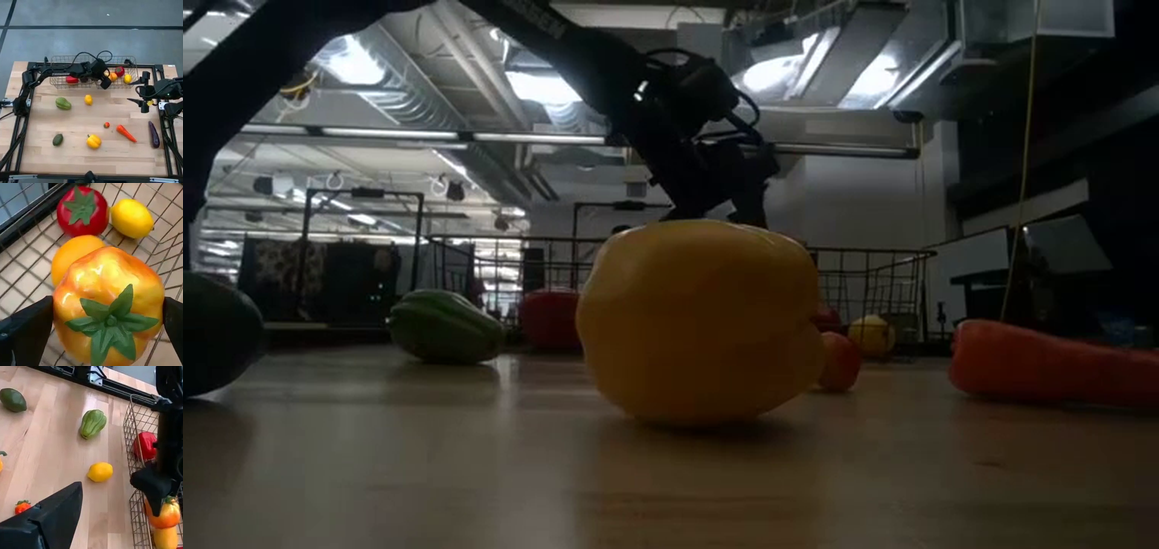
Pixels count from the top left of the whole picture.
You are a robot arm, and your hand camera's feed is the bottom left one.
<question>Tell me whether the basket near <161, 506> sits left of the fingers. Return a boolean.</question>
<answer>false</answer>
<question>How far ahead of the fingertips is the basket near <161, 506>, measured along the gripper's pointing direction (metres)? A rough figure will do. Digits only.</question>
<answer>0.20</answer>
